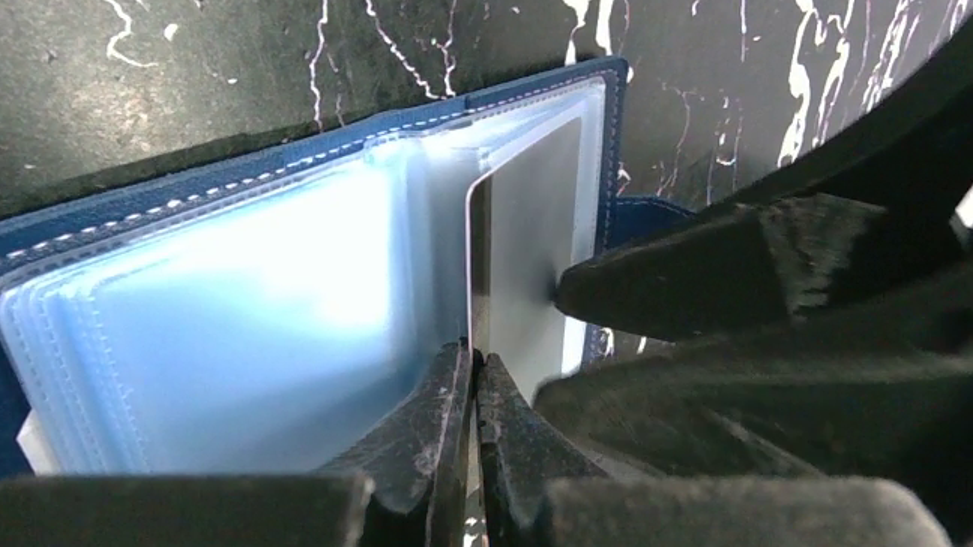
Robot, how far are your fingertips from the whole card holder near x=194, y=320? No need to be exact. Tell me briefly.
Approximately 6 cm.
